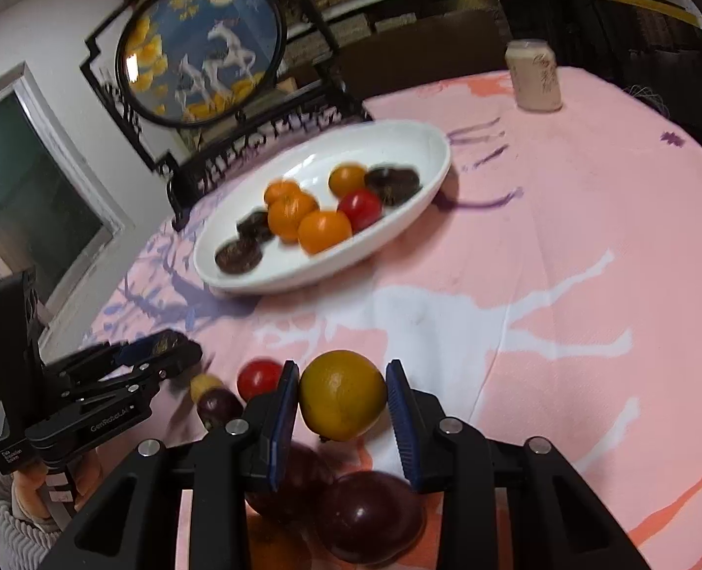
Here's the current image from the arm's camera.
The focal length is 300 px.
How far away does the orange-yellow citrus seen at x=343, y=395 sit from the point where this was shot?
[1] 10 centimetres
[2] 3 centimetres
[3] 6 centimetres
1

How far away does the cream can seen at x=534, y=76 sit from the point where this was shot?
[1] 24 centimetres
[2] 13 centimetres
[3] 44 centimetres
[4] 7 centimetres
1

Is pixel x=501, y=261 nearer than 25 centimetres to the camera or not?
[1] Yes
[2] No
1

Has pixel x=422, y=303 got more than 40 centimetres of space between it and the camera?
[1] No
[2] Yes
1

how far away is pixel x=393, y=281 from the camera in this shot
[1] 86 centimetres
[2] 40 centimetres
[3] 19 centimetres
[4] 182 centimetres
3

Along the viewing direction, how far away is pixel x=197, y=315?
[1] 91 centimetres
[2] 48 centimetres
[3] 26 centimetres
3

